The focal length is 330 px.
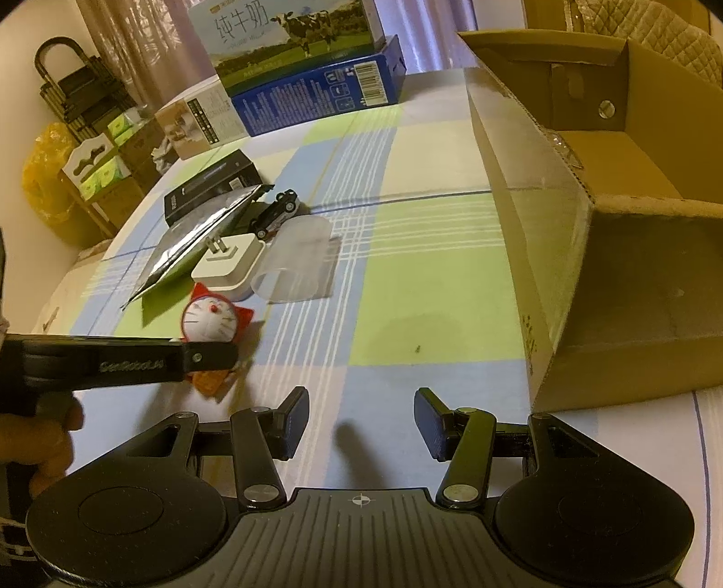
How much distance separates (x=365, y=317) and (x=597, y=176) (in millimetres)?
267

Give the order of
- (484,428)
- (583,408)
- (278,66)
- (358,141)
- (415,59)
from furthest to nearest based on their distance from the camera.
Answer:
1. (415,59)
2. (278,66)
3. (358,141)
4. (583,408)
5. (484,428)

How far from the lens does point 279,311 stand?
0.262 m

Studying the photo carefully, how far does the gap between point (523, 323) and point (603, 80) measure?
33.3cm

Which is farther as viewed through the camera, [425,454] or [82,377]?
[425,454]

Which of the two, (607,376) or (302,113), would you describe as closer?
(607,376)

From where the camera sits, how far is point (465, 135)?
36.7 cm

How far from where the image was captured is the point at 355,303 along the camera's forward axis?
0.807 feet

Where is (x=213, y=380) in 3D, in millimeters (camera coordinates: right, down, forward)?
(-102, 58, 213)

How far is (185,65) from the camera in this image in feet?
4.250

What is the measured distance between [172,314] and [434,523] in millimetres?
326

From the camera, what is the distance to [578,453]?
6.6cm

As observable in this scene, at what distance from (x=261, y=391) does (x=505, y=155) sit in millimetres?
209

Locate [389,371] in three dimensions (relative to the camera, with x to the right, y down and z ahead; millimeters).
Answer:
(17, 47, 202)

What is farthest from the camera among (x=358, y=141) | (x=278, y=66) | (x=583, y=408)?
(x=278, y=66)

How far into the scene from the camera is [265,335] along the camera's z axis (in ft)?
0.816

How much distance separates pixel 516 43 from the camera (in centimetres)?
26.3

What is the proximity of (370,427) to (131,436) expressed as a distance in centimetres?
20.3

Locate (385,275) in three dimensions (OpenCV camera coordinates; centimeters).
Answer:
(1.8, -1.4, 25.6)

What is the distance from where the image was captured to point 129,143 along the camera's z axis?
982 millimetres

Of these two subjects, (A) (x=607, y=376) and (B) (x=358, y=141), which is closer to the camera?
(A) (x=607, y=376)

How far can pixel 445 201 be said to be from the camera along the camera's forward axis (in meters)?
0.295

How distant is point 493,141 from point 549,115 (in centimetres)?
20.7
